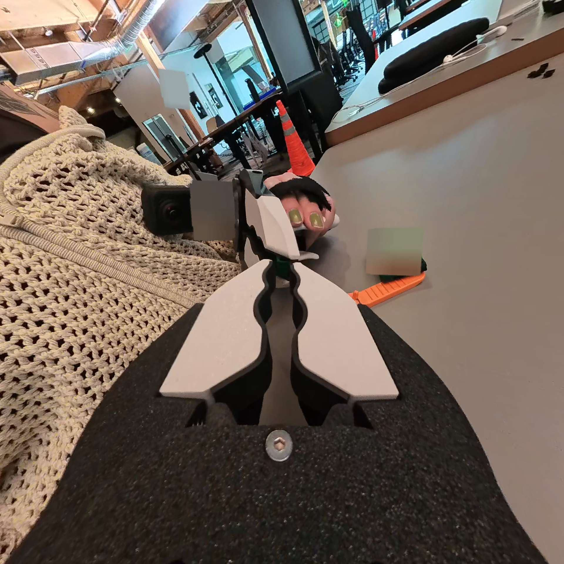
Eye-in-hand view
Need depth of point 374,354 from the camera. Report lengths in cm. ~7.4 centimetres
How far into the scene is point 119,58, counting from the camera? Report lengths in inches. ~193.0 inches
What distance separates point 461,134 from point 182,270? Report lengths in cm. ~39.3 centimetres
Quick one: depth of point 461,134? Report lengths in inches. ~12.4 inches
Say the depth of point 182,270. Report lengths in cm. ~22.7 centimetres
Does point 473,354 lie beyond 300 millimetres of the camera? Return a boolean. false
